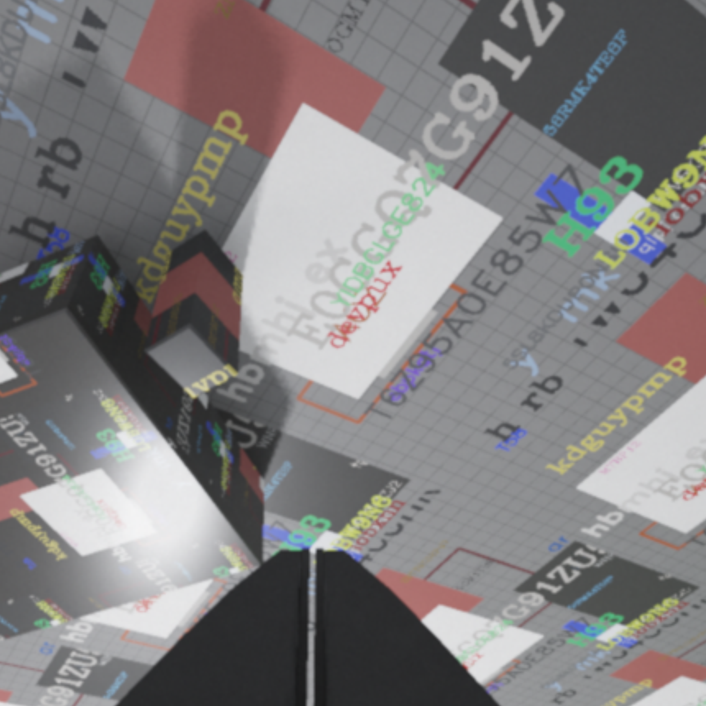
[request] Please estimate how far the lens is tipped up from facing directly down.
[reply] 38°.
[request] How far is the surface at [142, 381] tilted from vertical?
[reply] 0°.
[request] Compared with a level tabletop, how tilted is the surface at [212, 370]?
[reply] 0°.
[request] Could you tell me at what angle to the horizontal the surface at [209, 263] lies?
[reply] 90°.
